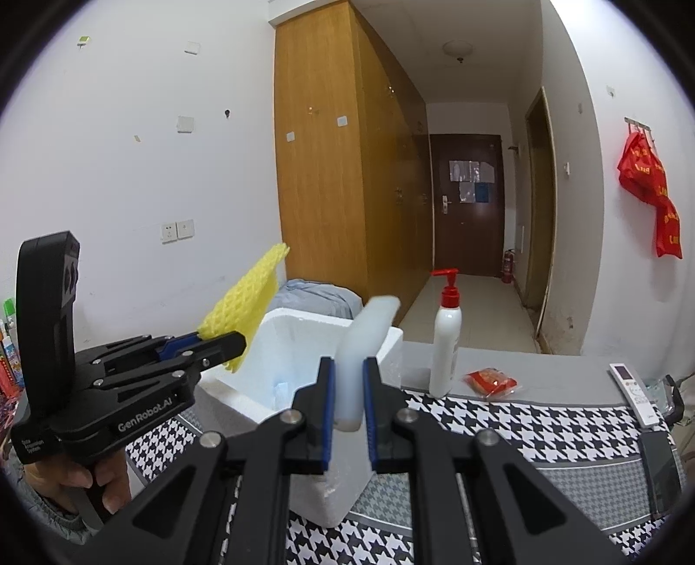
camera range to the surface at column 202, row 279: 118 cm.
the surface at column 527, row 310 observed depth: 233 cm.
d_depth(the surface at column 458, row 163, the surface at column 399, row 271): 103 cm.
